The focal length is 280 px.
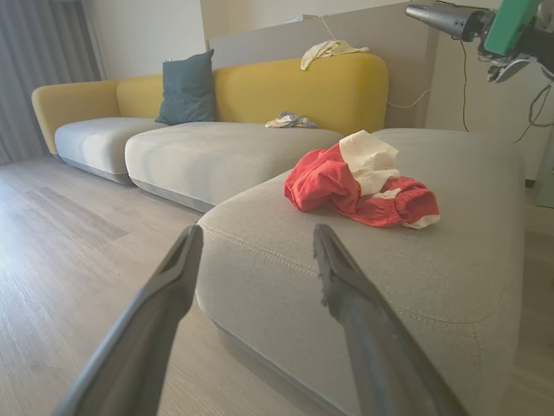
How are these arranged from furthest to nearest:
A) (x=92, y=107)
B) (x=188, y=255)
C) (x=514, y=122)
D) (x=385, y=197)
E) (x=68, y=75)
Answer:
1. (x=68, y=75)
2. (x=92, y=107)
3. (x=514, y=122)
4. (x=385, y=197)
5. (x=188, y=255)

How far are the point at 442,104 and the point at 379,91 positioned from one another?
403 mm

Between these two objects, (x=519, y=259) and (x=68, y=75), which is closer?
(x=519, y=259)

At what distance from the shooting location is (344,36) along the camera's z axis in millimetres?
1445

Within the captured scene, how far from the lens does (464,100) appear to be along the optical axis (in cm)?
140.6

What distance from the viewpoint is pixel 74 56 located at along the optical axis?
2957 mm

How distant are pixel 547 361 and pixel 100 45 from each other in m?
4.149

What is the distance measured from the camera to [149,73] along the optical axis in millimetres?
2650

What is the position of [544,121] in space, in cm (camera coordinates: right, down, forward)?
(121.1, -39.3, 126.9)

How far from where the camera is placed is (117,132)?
5.407 feet

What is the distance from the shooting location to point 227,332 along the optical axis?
2.024ft

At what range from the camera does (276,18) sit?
78.73 inches

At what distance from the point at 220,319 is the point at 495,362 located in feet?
1.542

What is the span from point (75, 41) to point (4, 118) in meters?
1.118

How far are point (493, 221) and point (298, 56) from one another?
4.894ft

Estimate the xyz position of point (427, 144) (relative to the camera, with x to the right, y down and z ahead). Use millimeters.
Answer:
(473, -202, 904)

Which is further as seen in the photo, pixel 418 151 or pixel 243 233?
pixel 418 151

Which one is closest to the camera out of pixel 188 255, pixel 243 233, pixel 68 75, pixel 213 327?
pixel 188 255

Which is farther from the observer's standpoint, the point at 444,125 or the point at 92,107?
the point at 92,107

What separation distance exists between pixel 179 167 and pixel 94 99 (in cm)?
180.1

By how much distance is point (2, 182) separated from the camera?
2035 millimetres

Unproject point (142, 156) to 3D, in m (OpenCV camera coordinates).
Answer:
(-0.701, -0.265, 1.438)

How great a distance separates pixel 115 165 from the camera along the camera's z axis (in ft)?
5.468
